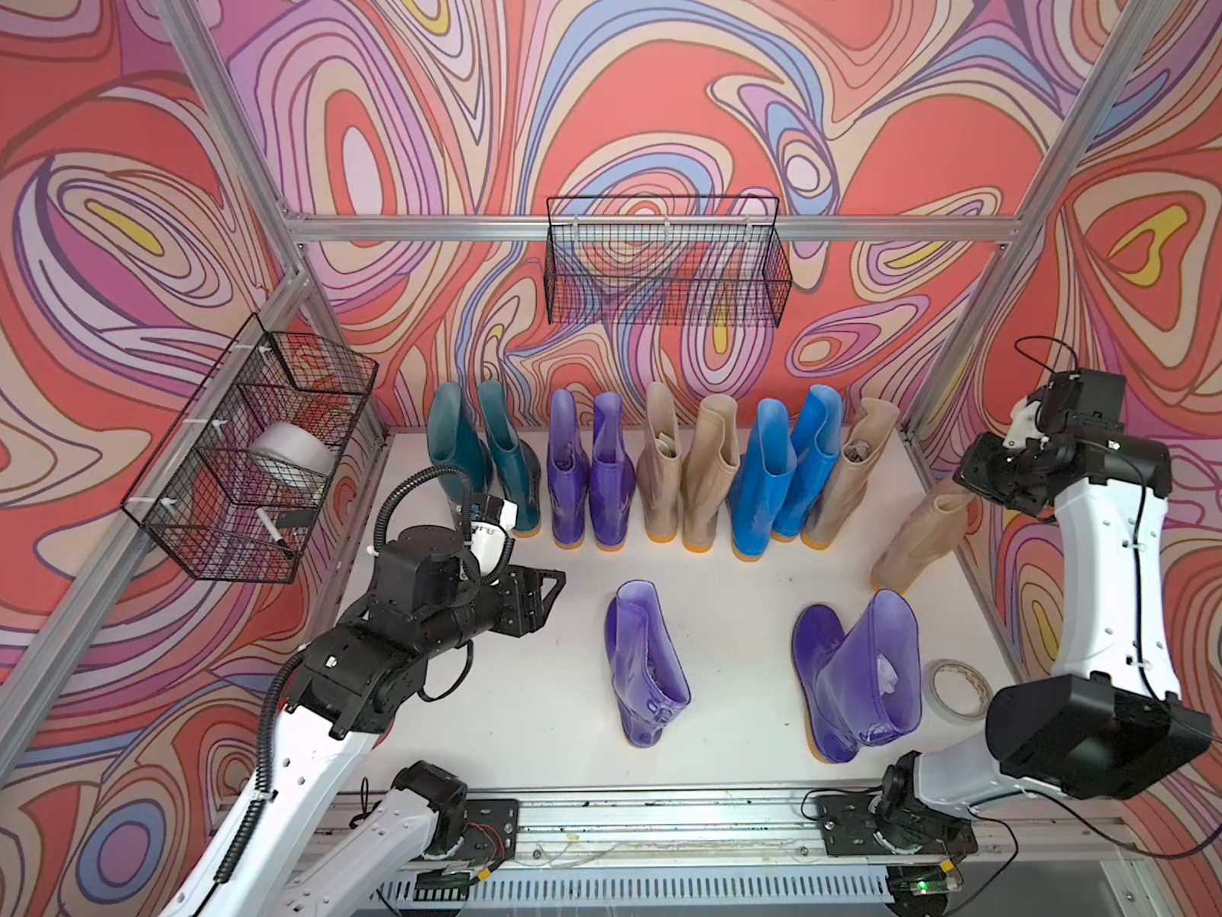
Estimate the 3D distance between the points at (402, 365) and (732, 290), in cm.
66.8
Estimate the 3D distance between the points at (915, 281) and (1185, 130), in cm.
37.9
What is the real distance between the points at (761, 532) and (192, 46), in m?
1.035
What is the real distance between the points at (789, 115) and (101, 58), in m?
0.840
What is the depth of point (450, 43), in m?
0.740
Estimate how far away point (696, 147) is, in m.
0.859
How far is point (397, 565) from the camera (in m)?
0.465
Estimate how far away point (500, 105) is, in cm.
80.3
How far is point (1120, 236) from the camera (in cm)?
74.5
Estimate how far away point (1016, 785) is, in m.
0.506
